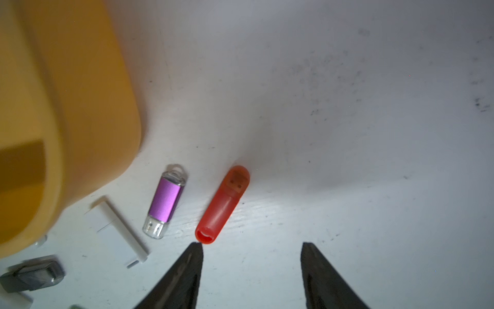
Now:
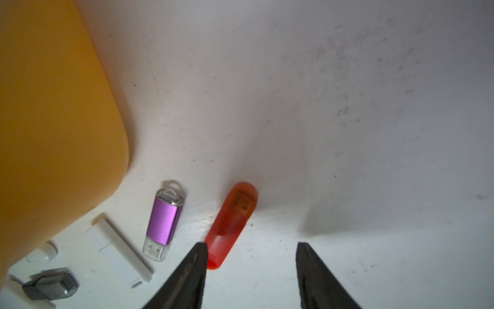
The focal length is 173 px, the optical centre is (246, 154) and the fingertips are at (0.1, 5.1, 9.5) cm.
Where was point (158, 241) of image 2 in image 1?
[159, 219]
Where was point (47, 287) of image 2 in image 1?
[31, 276]
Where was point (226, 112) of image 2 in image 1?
[227, 108]
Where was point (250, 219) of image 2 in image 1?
[243, 197]
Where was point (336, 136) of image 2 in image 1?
[310, 130]
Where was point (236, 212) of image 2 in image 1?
[232, 190]
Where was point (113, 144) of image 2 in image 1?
[131, 128]
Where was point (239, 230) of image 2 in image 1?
[233, 206]
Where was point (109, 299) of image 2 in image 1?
[98, 286]
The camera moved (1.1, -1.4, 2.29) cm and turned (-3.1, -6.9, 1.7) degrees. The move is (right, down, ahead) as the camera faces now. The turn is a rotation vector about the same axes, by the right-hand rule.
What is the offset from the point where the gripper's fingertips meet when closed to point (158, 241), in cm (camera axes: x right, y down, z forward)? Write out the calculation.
Match in image 1: (159, 219)
Lens distortion: small
Without the rotation = (159, 219) rotated by (3.1, 6.9, -1.7) degrees = (187, 208)
Shift in y = 208 − 241 = -33 px
Pixels from centre = 208 − 154 = 54 px
Depth = (focal length × move down − pixels from centre × move ahead) ÷ shift = (173 × (-1.4) − 54 × 2.29) ÷ (-33) = (-242.2 − 123.66) ÷ (-33) = -365.86 ÷ (-33) = 11.1 cm
Right of the camera ≈ -5.6 cm
Down from the camera ≈ 5.3 cm
Offset = (right, down, depth) − fingertips = (-5.6, 5.3, 11.1) − (0.1, 5.1, 9.5) = (-5.7, 0.2, 1.6) cm
Between the fingers? no
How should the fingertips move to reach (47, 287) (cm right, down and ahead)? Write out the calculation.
Match in image 1: (31, 276)
Lens distortion: small
Without the rotation = (31, 276) rotated by (3.1, 6.9, -1.7) degrees = (86, 254)
Shift in x = 86 − 47 = 39 px
Pixels from centre = 86 − 246 = -160 px
Depth = (focal length × move right − pixels from centre × move ahead) ÷ shift = (173 × 1.1 − (-160) × 2.29) ÷ 39 = (190.3 − (-366.4)) ÷ 39 = 556.7 ÷ 39 = 14.3 cm
Right of the camera ≈ -16.5 cm
Down from the camera ≈ 10.3 cm
Offset = (right, down, depth) − fingertips = (-16.5, 10.3, 14.3) − (0.1, 5.1, 9.5) = (-16.6, 5.2, 4.8) cm
Between the fingers? no
